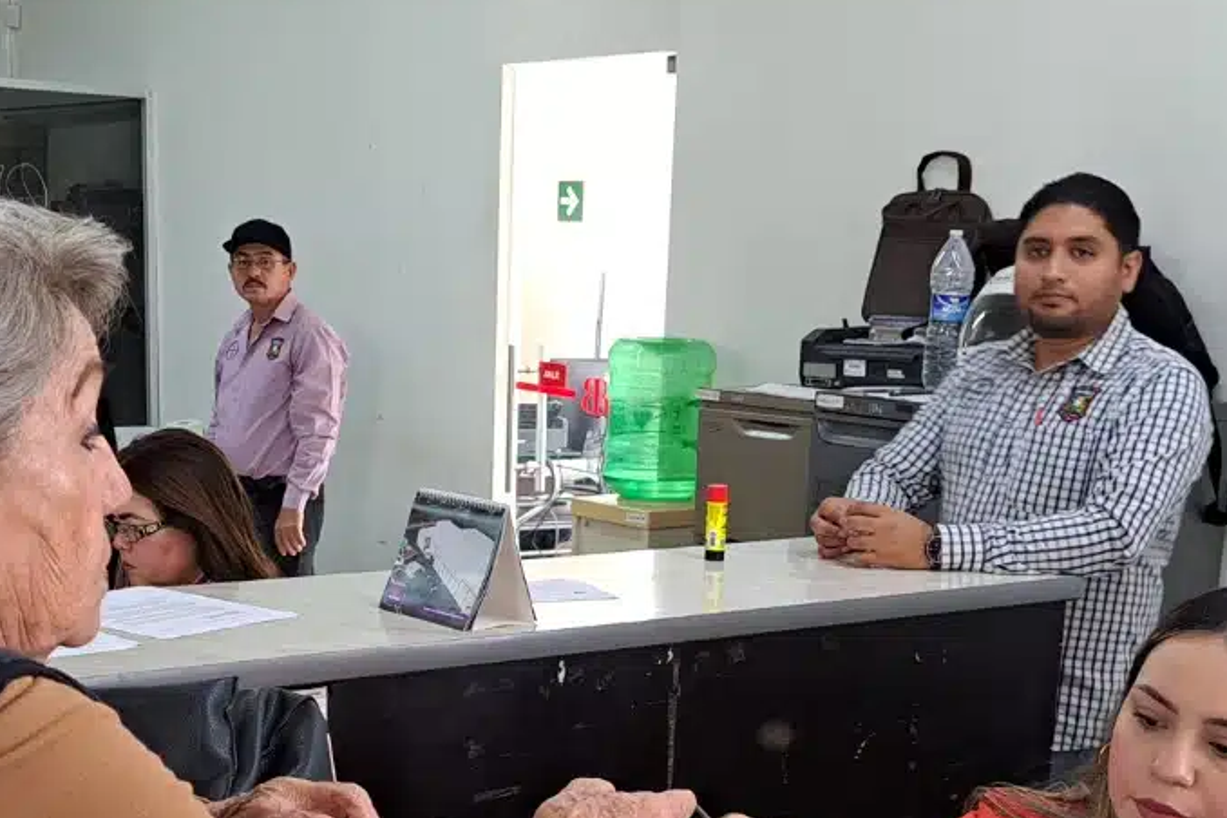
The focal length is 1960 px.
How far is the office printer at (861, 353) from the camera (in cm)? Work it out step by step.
Edge pixels: (799, 356), (924, 357)
Real span ≈ 31.4 cm
Span in pixels = √((924 - 799)² + (357 - 356)²) = 125 px
Depth = focal length × real span / span in pixels = 1960 × 31.4 / 125 = 492.4 cm
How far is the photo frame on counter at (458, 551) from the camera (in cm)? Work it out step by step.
Edge pixels: (378, 603), (533, 604)
Real span ≈ 23.4 cm
Span in pixels = √((533 - 378)² + (604 - 603)²) = 155 px
Depth = focal length × real span / span in pixels = 1960 × 23.4 / 155 = 295.9 cm
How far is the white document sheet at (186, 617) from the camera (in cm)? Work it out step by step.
Edge pixels: (102, 615), (292, 615)
Real span ≈ 28.5 cm
Span in pixels = 292 - 102 = 190 px
Depth = focal length × real span / span in pixels = 1960 × 28.5 / 190 = 294.0 cm
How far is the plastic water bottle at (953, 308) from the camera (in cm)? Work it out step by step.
Edge pixels: (951, 229), (935, 387)
Real span ≈ 38.5 cm
Span in pixels = √((951 - 935)² + (387 - 229)²) = 159 px
Depth = focal length × real span / span in pixels = 1960 × 38.5 / 159 = 474.6 cm
